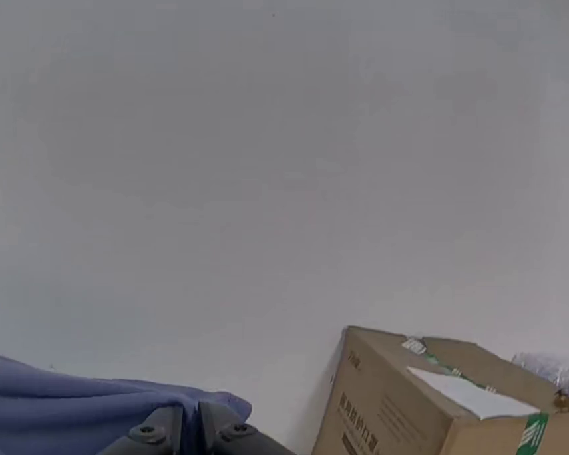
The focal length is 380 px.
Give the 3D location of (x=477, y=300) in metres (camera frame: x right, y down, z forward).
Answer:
(0.712, 0.249, 1.272)

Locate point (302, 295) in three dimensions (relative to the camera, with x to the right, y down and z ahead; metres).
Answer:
(0.060, 0.212, 1.180)

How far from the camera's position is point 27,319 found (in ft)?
3.333

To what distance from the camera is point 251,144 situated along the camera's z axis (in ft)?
3.729

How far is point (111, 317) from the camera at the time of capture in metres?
1.072

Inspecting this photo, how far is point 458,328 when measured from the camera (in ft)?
4.139

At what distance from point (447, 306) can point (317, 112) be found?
0.785 m

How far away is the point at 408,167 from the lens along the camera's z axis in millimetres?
1220

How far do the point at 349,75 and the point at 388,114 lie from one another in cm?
17.8

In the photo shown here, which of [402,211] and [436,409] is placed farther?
[402,211]

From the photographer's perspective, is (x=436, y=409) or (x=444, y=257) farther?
(x=444, y=257)

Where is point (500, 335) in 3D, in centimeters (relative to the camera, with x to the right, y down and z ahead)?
(84.8, 39.1, 129.1)

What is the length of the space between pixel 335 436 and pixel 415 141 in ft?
3.187

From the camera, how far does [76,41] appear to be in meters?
1.028

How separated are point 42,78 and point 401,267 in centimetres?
134.5

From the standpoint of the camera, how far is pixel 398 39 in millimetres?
1207

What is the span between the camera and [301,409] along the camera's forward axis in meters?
1.198

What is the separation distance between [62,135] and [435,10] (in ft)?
4.572

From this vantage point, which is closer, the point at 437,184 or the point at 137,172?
the point at 137,172

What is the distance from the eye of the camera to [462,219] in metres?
1.255

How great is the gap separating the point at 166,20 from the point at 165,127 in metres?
0.375
